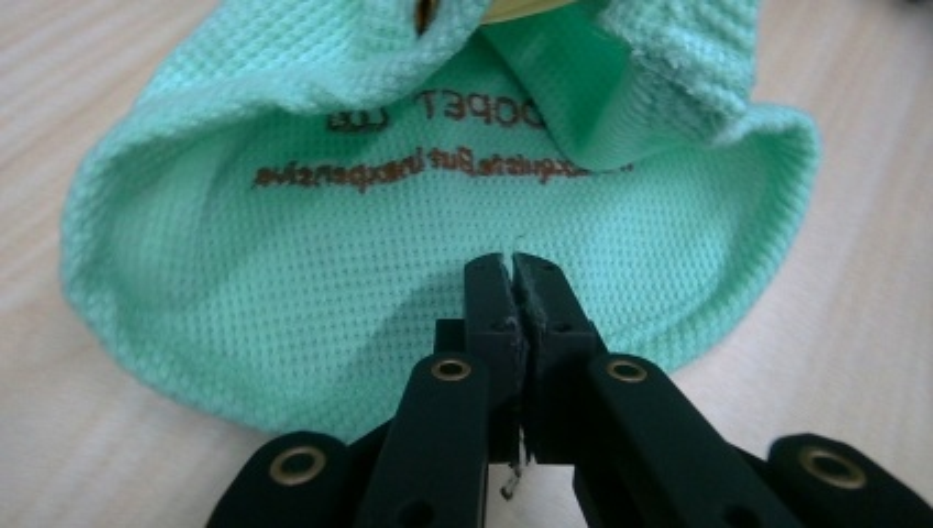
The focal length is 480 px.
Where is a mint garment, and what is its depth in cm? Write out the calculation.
Pixel: (419, 254)
Edge pixels: (64, 221), (799, 221)
Apparent size = 799 - 64 = 735 px
Real size: about 14.9 cm
Depth = focal length * real size / apparent size = 480 * 14.9 / 735 = 9.7 cm
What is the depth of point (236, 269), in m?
0.093
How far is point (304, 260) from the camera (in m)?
0.095
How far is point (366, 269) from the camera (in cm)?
9.6
